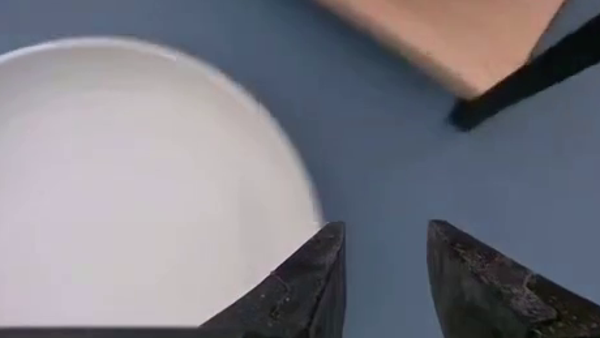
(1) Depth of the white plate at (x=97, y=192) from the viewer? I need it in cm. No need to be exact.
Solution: 21 centimeters
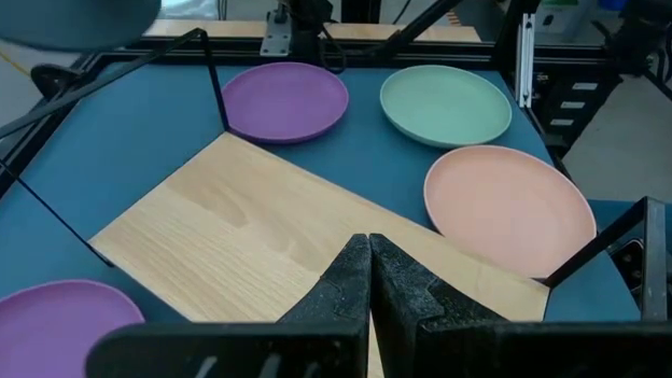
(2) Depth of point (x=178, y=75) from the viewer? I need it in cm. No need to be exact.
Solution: 61 centimeters
